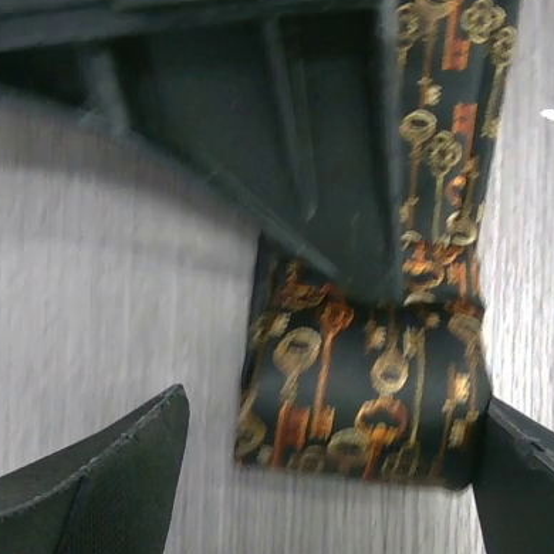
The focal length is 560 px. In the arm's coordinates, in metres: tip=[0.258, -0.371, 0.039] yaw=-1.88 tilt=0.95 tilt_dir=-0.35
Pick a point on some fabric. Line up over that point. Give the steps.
Fabric: pixel (362, 391)
Spot straight below the gripper: (331, 402)
Offset right in the image ≈ 0.007 m
Offset up in the image ≈ 0.003 m
Image right, in the arm's axes = (cos(yaw), sin(yaw)) = (cos(-1.88), sin(-1.88)) = (-0.304, -0.953)
Image up, in the arm's axes = (-sin(yaw), cos(yaw)) = (0.953, -0.304)
Move = offset right * image right + offset up * image up = 0.007 * (-0.304, -0.953) + 0.003 * (0.953, -0.304) = (0.001, -0.008) m
Goal = tip + move = (0.258, -0.371) + (0.001, -0.008) = (0.259, -0.379) m
Length of the move = sqrt(0.001^2 + (-0.008)^2) = 0.008 m
Lined up before moving (within 0.02 m)? 0.008 < 0.02, so yes
